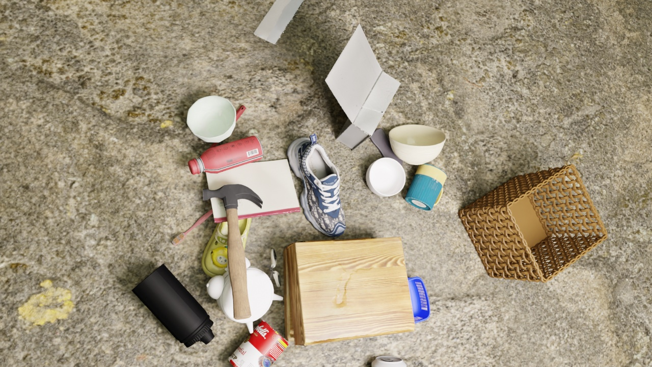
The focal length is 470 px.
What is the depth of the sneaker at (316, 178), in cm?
116.1
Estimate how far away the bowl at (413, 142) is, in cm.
126.6
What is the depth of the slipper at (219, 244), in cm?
110.6
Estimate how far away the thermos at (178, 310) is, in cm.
104.7
